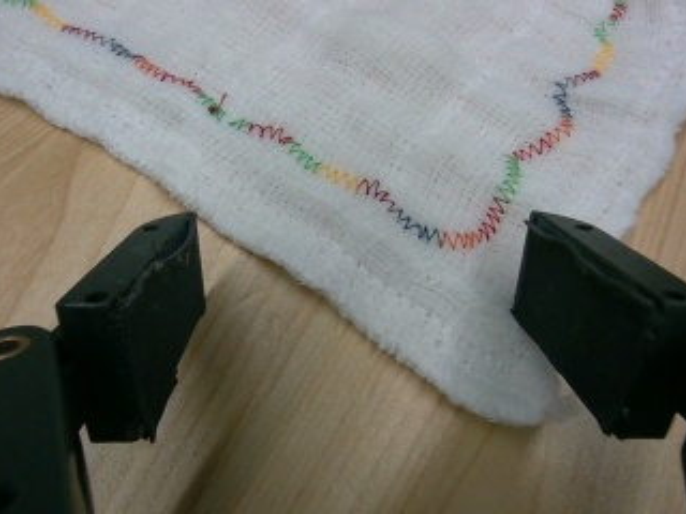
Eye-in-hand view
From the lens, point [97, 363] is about 6.2 cm away.
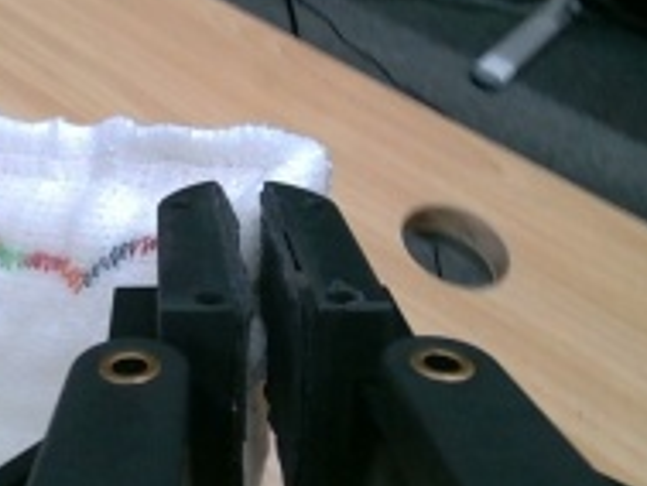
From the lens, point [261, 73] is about 40.5 cm away.
